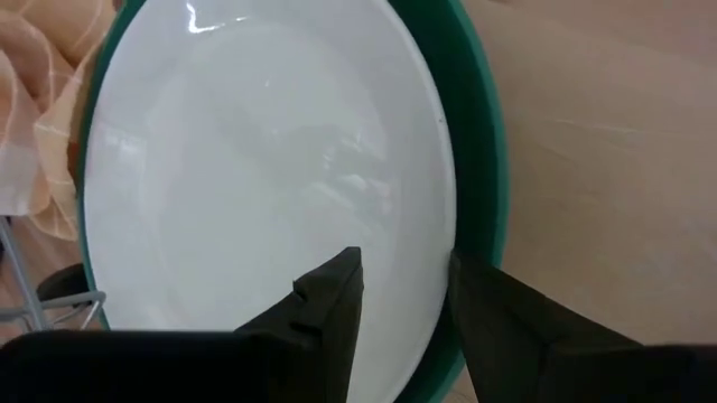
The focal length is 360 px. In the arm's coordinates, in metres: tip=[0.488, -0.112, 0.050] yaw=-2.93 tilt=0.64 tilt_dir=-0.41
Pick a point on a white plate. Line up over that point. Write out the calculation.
White plate: at (270, 160)
Going straight down, the gripper lands at: (424, 258)
Gap right in the picture ≈ -0.082 m
Gap up in the picture ≈ 0.042 m
Picture right, in the arm's axes = (cos(yaw), sin(yaw)) = (cos(-2.93), sin(-2.93)) = (-0.978, -0.210)
Picture up, in the arm's axes = (-sin(yaw), cos(yaw)) = (0.210, -0.978)
Move = gap right · picture right + gap up · picture up = -0.082 · (-0.978, -0.210) + 0.042 · (0.210, -0.978) = (0.089, -0.024) m
New position = tip + move = (0.488, -0.112) + (0.089, -0.024) = (0.577, -0.136) m
Length of the move = √(0.089² + (-0.024)²) = 0.092 m
Lined up before the move (within 0.02 m)? 0.092 ≥ 0.02, so no
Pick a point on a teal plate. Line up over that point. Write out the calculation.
Teal plate: at (439, 24)
Going straight down, the gripper lands at: (424, 258)
Gap right in the picture ≈ 0.006 m
Gap up in the picture ≈ 0.082 m
Picture right, in the arm's axes = (cos(yaw), sin(yaw)) = (cos(-2.93), sin(-2.93)) = (-0.978, -0.210)
Picture up, in the arm's axes = (-sin(yaw), cos(yaw)) = (0.210, -0.978)
Move = gap right · picture right + gap up · picture up = 0.006 · (-0.978, -0.210) + 0.082 · (0.210, -0.978) = (0.011, -0.081) m
New position = tip + move = (0.488, -0.112) + (0.011, -0.081) = (0.499, -0.193) m
Length of the move = √(0.011² + (-0.081)²) = 0.082 m
Lined up before the move (within 0.02 m)? 0.082 ≥ 0.02, so no
